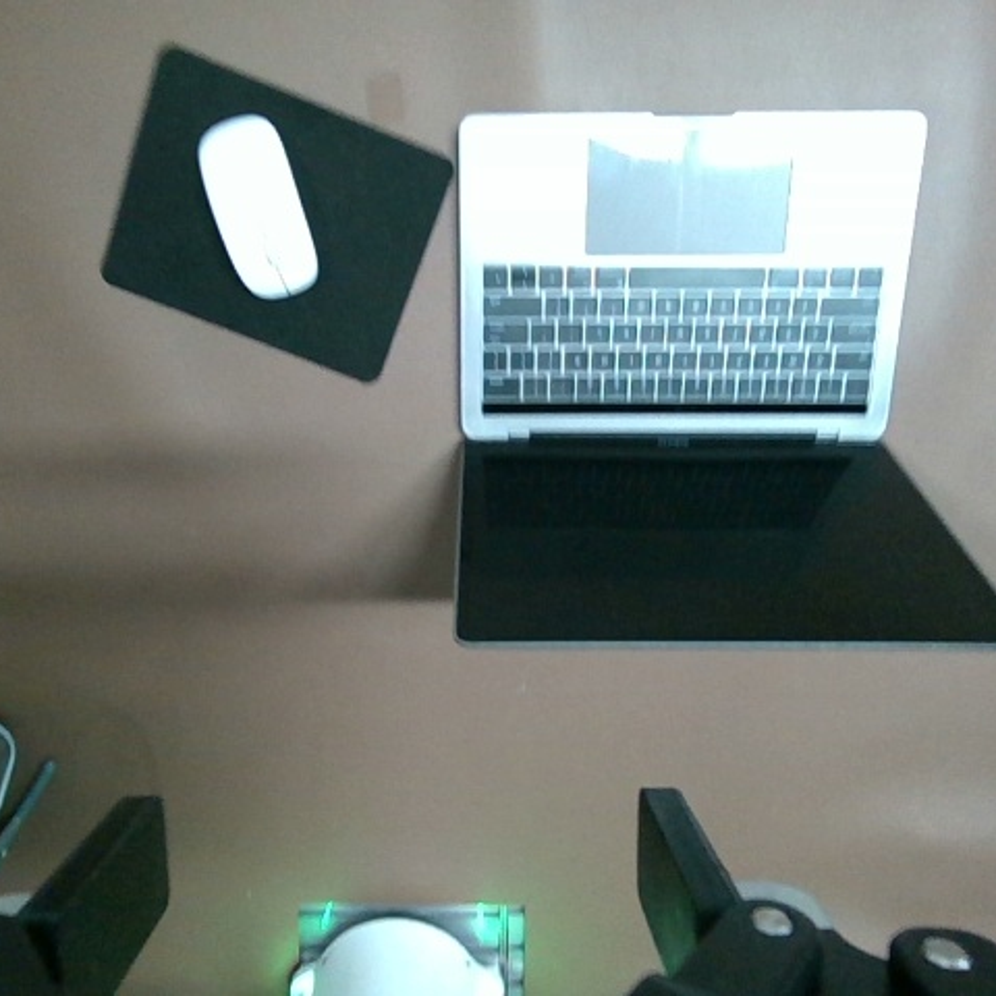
1. Longest side of the white mouse seen at (250, 185) — how long?
Roughly 11.7 cm at its longest.
2. camera to the laptop seen at (683, 285) distance pls
54.6 cm from the camera.
3. will need to grip the white mouse seen at (250, 185), how wide is it
5.6 cm
4. What's the depth to the white mouse seen at (250, 185)?
Approximately 52.3 cm.
